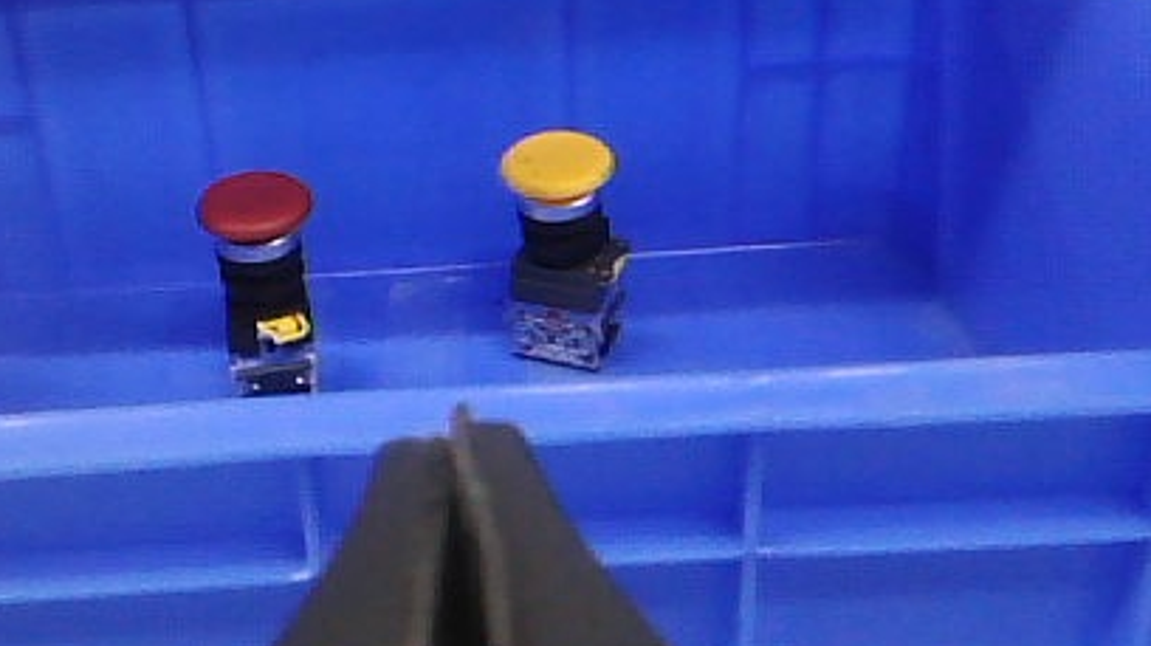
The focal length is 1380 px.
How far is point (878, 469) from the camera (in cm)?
21.1
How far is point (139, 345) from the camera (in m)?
0.515
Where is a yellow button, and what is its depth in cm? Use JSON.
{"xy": [551, 167], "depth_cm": 45.7}
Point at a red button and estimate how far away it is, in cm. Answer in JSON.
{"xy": [255, 204], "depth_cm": 45.3}
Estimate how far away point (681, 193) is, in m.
0.531
